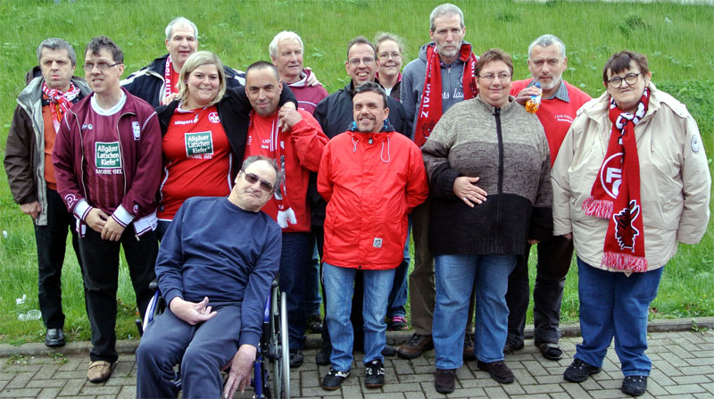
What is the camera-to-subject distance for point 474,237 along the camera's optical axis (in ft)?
12.5

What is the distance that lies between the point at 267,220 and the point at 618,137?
220 cm

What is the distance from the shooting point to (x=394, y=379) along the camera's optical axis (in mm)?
4125

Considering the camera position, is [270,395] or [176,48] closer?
[270,395]

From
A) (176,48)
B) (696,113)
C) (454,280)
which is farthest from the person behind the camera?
(696,113)

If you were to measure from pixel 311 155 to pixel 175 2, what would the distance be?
12.6 m

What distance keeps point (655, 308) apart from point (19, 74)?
1054cm

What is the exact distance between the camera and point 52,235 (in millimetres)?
4270

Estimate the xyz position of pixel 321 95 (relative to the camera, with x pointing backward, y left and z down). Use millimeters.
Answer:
(-4816, 277, -821)

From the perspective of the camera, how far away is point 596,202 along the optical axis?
382 centimetres

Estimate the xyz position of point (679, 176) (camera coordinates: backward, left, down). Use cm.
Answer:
(-372, -196, -14)

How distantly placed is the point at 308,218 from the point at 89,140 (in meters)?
1.46

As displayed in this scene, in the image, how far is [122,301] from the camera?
5152 millimetres

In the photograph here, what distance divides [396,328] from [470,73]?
203 centimetres

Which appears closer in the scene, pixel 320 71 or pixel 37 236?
pixel 37 236

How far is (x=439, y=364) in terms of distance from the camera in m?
4.06

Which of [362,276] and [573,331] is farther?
[573,331]

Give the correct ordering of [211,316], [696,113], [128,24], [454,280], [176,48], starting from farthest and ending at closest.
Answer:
[128,24], [696,113], [176,48], [454,280], [211,316]

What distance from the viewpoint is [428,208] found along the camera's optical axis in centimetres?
427

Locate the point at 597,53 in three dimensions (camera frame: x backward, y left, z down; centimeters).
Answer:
(-1278, -502, -306)

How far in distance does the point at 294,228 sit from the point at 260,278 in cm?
65

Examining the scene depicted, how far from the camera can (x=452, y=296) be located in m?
3.98

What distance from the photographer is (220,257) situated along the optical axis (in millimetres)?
3514
